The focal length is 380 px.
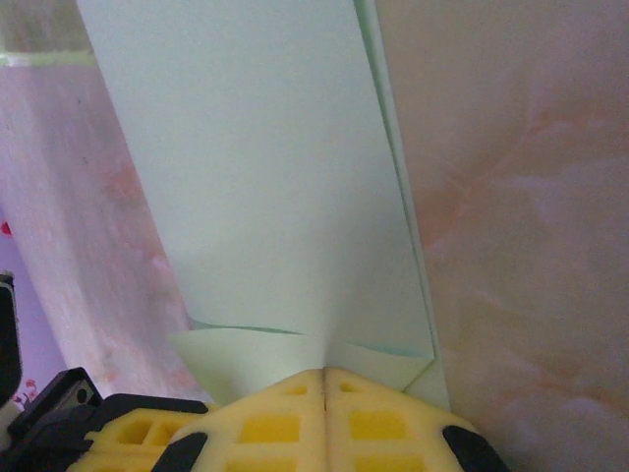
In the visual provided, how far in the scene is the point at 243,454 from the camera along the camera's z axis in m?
0.059

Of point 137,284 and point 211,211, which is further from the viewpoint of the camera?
point 137,284

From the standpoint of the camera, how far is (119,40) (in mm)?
117

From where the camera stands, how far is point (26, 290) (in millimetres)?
596

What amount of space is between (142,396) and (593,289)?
15.2cm

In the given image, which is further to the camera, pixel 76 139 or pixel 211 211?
pixel 76 139

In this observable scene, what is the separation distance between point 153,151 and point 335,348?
0.285 ft

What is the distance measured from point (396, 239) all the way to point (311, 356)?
0.044 metres

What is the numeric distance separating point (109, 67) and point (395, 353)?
0.129 metres

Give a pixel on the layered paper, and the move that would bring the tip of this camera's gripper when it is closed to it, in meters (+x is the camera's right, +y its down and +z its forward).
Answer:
(265, 177), offset (-0.014, -0.050, -0.005)

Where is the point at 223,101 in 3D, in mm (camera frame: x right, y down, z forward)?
(-22, -32, 90)

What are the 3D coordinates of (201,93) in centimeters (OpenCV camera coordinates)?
(-2.9, -3.6, 9.5)

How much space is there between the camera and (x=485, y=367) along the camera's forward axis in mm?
63

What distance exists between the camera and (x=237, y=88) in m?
0.085

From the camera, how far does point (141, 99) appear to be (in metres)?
0.120

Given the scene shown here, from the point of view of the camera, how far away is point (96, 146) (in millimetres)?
164

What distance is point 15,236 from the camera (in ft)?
1.664

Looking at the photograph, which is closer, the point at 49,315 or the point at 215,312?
the point at 215,312
